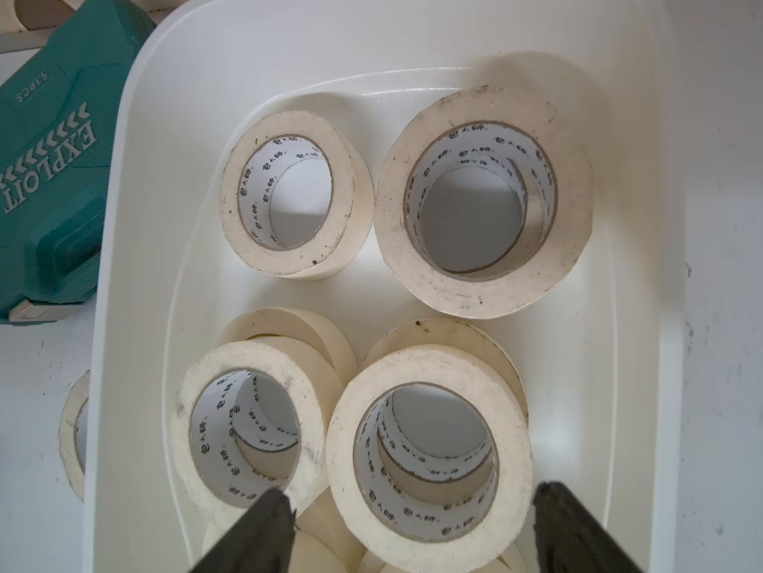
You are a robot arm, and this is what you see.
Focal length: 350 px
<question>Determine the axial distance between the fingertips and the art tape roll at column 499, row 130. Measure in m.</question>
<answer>Approx. 0.155 m.</answer>
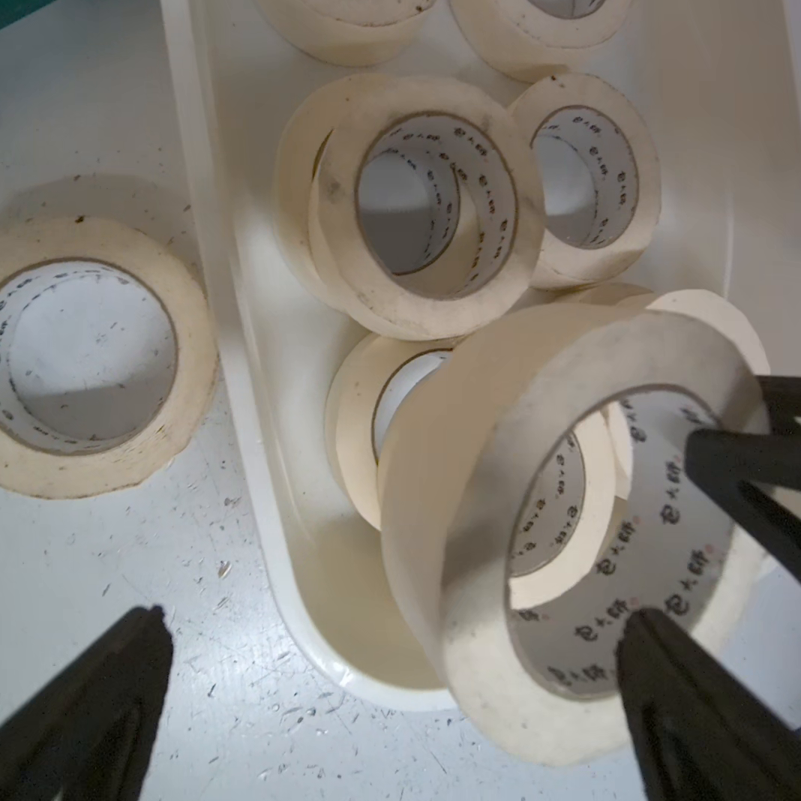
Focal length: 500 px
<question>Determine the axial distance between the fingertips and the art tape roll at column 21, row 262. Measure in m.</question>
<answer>Approx. 0.141 m.</answer>
